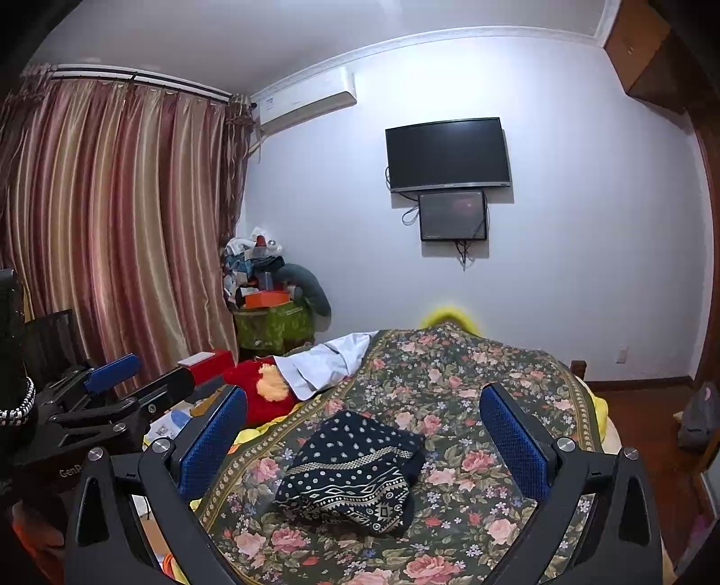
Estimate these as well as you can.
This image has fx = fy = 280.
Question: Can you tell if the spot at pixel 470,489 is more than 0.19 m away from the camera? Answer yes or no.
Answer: yes

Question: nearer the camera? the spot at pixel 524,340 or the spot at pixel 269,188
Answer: the spot at pixel 524,340

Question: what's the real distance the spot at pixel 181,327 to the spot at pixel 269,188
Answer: 1.34 m

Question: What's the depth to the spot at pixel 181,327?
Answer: 1.64 m

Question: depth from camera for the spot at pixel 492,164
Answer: 1.35 m

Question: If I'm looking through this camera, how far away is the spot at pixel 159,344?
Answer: 1.43 m

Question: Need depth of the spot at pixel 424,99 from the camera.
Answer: 1.46 m

